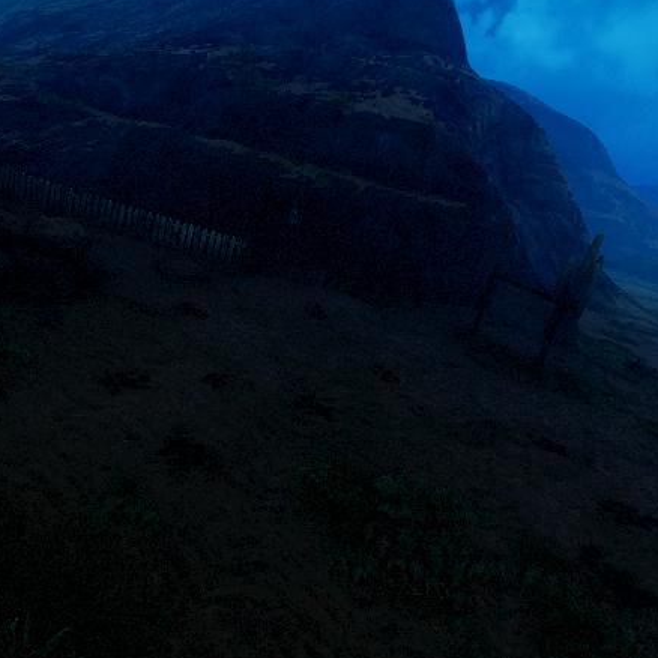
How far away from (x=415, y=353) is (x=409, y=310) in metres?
4.19

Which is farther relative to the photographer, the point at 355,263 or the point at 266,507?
the point at 355,263

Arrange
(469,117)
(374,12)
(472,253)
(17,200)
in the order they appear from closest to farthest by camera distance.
(17,200), (472,253), (469,117), (374,12)

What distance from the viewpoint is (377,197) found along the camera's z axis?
18655mm

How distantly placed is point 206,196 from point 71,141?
8.22m

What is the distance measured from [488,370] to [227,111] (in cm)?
1805

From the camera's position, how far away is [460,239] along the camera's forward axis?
66.0ft

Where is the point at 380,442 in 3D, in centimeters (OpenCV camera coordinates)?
(80, 181, 806)

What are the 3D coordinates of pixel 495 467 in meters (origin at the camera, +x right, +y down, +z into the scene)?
(2.67, 2.25, 8.39)

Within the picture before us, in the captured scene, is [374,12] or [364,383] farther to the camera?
[374,12]

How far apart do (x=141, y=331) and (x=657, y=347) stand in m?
23.7

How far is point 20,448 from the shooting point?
535cm

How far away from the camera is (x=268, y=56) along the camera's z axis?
3078cm

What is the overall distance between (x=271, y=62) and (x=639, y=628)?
3193 centimetres

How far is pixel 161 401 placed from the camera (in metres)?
7.08

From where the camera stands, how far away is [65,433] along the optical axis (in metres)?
5.82

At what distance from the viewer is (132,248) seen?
14.5 m

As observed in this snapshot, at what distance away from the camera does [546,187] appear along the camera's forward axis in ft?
125

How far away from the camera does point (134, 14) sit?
4382 cm

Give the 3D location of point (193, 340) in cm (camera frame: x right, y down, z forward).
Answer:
(-277, 22, 953)

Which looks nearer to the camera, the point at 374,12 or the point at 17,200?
the point at 17,200

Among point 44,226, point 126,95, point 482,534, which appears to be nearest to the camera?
point 482,534

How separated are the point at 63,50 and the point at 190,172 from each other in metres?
26.3
